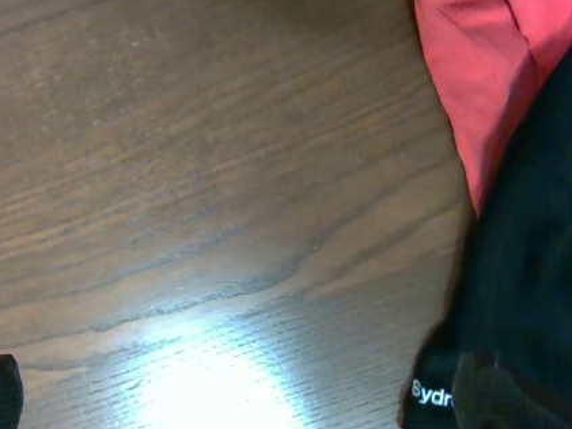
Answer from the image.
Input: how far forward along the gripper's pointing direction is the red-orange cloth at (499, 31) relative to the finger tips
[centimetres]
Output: 17.3 cm.
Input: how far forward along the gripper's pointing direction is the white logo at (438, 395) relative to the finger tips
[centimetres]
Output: 11.7 cm.
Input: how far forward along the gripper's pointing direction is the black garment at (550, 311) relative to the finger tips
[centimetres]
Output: 12.4 cm.
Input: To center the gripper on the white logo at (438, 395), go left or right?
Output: Right.
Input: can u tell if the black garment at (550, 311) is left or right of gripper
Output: Right.
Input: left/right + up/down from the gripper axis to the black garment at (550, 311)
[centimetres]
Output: Right: 16.9 cm, down: 6.6 cm.
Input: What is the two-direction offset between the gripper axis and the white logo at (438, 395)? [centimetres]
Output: Right: 11.6 cm, down: 12.0 cm.
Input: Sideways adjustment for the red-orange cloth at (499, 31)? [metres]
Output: Right: 0.134 m.
